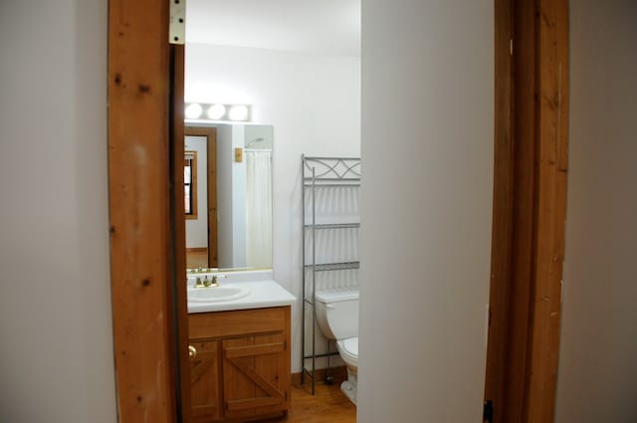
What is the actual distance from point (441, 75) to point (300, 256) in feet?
6.83

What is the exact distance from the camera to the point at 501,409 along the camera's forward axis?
94 centimetres

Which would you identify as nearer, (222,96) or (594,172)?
(594,172)

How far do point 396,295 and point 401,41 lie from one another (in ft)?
3.29

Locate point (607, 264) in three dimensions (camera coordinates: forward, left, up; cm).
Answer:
(93, -71, -13)

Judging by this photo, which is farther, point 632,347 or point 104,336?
point 632,347

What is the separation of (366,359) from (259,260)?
1415mm

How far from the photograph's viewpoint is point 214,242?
113 inches

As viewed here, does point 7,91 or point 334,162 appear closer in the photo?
point 7,91

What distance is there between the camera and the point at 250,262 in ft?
9.64

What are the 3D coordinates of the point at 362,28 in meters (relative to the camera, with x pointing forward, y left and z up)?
(1.75, -0.20, 0.85)

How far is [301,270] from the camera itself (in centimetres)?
311

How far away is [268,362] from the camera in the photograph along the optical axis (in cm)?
247

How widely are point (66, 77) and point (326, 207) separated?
2.59 metres

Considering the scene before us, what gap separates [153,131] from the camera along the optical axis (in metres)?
0.67

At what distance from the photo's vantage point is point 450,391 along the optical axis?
126 cm

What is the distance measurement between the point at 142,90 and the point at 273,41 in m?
2.33

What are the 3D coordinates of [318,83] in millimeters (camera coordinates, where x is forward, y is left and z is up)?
(3092, 4, 1052)

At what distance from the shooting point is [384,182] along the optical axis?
1.60m

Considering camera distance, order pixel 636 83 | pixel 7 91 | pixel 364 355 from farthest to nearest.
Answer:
pixel 364 355 > pixel 636 83 > pixel 7 91

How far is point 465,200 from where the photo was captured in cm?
120

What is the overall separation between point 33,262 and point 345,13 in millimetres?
2140

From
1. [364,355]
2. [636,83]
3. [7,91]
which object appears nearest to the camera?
[7,91]
